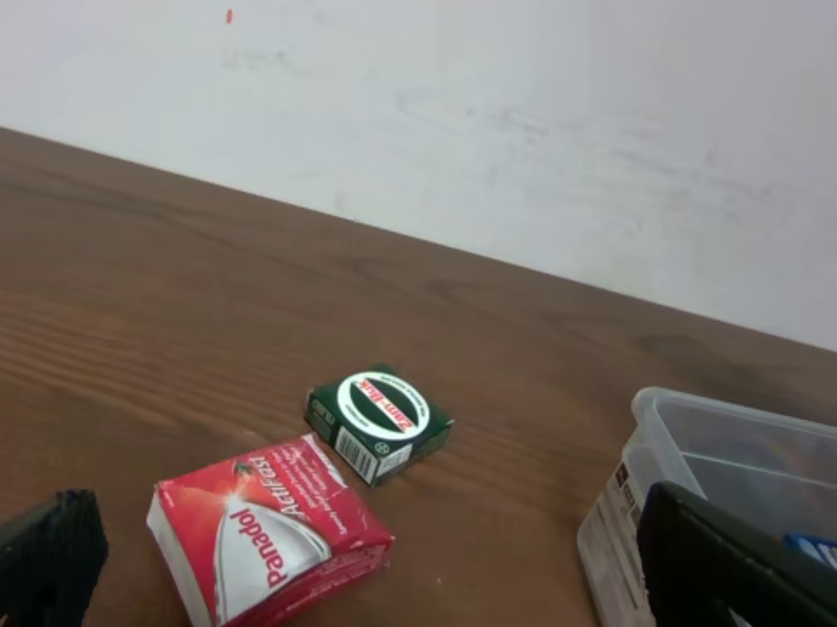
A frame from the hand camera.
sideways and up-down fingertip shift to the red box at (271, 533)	Left 0.037 meters, down 0.110 meters
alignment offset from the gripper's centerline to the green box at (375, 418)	Right 0.008 meters, down 0.123 meters
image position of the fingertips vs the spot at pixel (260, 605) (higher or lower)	Higher
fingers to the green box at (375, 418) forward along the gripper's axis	0.193 meters
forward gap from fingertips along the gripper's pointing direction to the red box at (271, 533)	0.098 meters
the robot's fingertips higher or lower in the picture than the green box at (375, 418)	Lower
